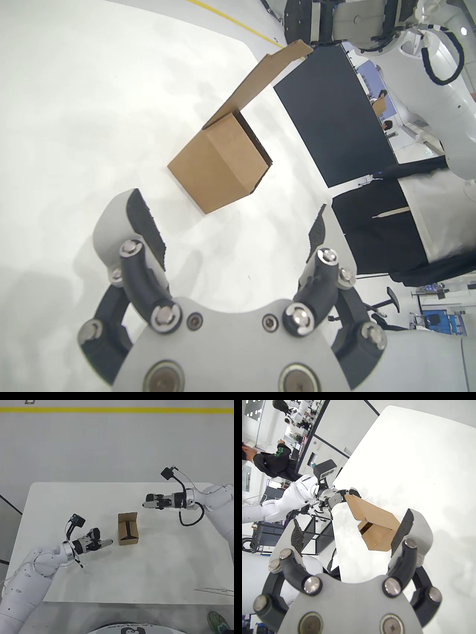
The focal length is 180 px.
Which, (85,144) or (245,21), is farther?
(245,21)

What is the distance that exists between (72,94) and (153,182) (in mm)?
123

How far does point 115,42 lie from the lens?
0.23m

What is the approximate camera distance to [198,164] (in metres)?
0.19

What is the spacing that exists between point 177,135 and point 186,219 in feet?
0.40

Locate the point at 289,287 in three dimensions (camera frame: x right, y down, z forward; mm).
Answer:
(96, 150, 295)

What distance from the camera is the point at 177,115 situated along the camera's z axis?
0.857 ft

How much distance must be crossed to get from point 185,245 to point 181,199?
55 millimetres

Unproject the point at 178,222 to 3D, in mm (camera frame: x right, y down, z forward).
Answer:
(-62, 28, 206)

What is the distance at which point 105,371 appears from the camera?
0.05 metres

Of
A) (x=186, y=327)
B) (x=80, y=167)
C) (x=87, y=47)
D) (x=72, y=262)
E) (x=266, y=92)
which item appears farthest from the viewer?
(x=266, y=92)

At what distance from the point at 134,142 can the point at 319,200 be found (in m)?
0.49

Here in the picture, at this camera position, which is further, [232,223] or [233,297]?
[232,223]

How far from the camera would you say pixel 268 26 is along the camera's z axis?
12.145 feet

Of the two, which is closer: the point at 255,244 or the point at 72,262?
the point at 72,262

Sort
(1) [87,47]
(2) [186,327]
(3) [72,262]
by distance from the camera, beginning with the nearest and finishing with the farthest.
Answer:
(2) [186,327] → (3) [72,262] → (1) [87,47]

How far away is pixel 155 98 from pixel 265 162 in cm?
18.4

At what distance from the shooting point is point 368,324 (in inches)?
2.51

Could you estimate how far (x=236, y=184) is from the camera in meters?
0.18

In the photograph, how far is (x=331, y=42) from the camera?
0.692 feet

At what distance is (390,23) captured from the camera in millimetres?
157

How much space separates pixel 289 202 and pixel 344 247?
12.56 inches

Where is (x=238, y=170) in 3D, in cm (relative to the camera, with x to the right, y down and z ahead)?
(0.6, -2.9, 18.0)
